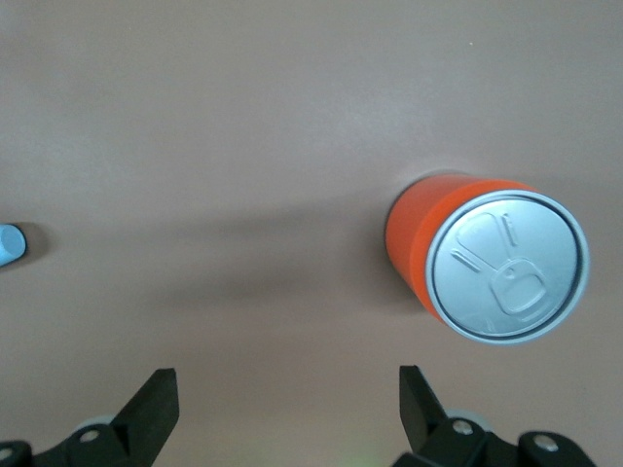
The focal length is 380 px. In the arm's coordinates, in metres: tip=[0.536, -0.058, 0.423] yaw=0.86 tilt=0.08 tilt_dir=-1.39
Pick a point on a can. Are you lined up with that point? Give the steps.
Can: at (490, 253)
Going straight down, the gripper lands at: (318, 224)
Gap right in the image: about 0.179 m
Gap up in the image: about 0.001 m
Image right, in the arm's axes = (cos(yaw), sin(yaw)) = (cos(0.86), sin(0.86)) = (0.652, 0.758)
Image up, in the arm's axes = (-sin(yaw), cos(yaw)) = (-0.758, 0.652)
Move = gap right * image right + gap up * image up = 0.179 * (0.652, 0.758) + 0.001 * (-0.758, 0.652) = (0.116, 0.136) m
Target = tip + move = (0.536, -0.058) + (0.116, 0.136) = (0.652, 0.078) m
Length of the move = sqrt(0.116^2 + 0.136^2) = 0.179 m
Lined up (within 0.02 m)? 0.179 >= 0.02, so no
